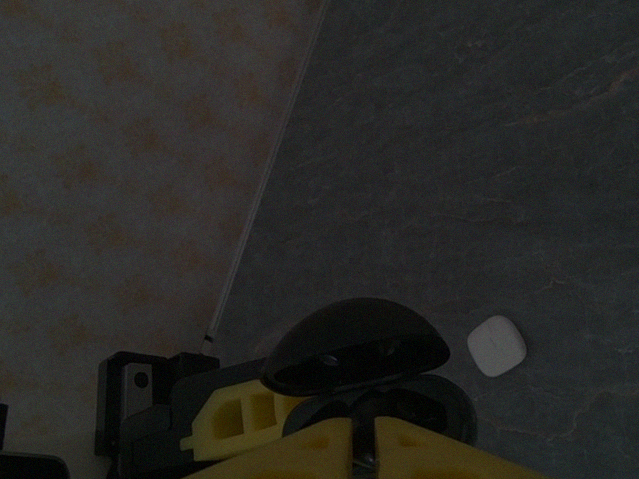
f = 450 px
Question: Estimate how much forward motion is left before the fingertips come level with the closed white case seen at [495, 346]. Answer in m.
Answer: 0.243 metres

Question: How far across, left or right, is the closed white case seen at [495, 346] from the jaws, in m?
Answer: 0.111 metres right

